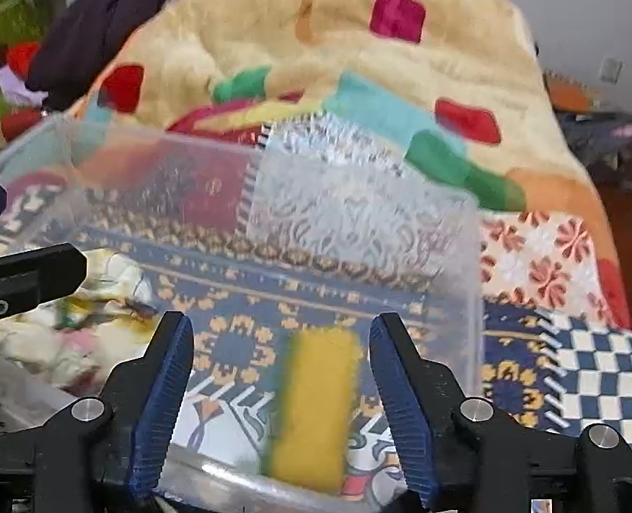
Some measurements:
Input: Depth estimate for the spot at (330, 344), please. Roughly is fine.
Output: 6 inches
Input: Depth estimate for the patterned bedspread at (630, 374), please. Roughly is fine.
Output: 8 inches
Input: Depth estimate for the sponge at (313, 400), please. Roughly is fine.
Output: 6 inches
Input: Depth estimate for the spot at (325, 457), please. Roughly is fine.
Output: 5 inches
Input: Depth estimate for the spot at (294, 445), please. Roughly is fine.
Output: 5 inches
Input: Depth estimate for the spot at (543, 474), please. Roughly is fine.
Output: 3 inches
